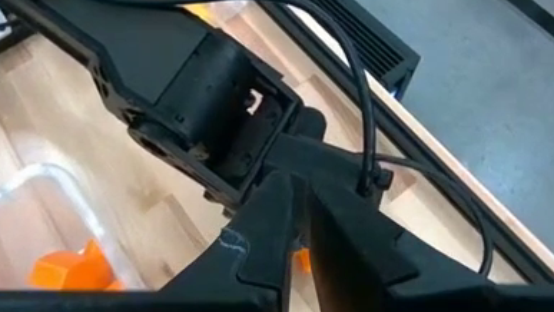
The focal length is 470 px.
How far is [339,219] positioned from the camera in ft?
0.26

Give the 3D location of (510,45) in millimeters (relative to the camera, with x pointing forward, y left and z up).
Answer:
(1573, -795, 379)

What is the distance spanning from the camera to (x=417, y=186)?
510 millimetres

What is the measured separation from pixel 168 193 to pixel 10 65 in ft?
0.92

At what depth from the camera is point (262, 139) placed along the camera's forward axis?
272 millimetres

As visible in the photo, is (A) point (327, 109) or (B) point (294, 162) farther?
(A) point (327, 109)

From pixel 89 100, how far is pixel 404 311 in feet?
1.84

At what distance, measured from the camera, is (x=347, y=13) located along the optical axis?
0.97 m

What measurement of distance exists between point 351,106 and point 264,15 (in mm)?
173

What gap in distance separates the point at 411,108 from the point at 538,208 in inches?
18.02

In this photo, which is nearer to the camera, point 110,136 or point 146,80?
point 146,80

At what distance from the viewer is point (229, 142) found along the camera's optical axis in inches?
10.67

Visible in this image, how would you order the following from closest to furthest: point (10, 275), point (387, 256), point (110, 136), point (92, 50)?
point (387, 256)
point (92, 50)
point (10, 275)
point (110, 136)

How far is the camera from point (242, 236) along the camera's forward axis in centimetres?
7.3

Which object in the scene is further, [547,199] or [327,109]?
[547,199]

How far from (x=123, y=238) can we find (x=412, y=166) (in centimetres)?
31.8

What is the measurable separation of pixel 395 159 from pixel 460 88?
3.714 ft

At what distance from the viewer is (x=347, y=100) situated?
1.803 feet

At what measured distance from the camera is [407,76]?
96.8cm

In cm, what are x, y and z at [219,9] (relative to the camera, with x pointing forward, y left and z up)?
(58.2, 7.4, 18.9)

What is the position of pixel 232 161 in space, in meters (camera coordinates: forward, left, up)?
(0.268, 0.026, -0.002)

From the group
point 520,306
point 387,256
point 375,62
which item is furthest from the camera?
point 375,62

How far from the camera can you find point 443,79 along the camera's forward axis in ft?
5.00
